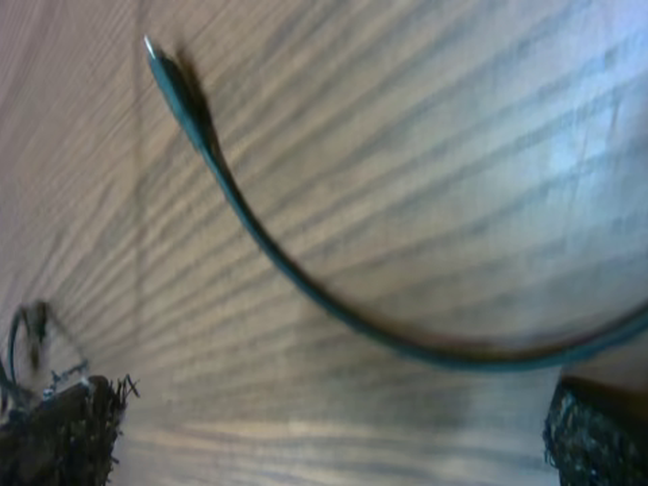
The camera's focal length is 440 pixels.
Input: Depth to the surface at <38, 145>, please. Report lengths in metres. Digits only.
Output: 0.244
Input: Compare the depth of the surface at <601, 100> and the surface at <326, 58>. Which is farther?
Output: surface at <326, 58>
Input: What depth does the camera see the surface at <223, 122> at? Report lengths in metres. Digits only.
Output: 0.145
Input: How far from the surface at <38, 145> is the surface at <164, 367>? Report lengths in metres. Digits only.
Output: 0.145
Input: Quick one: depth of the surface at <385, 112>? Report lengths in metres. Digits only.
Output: 0.107
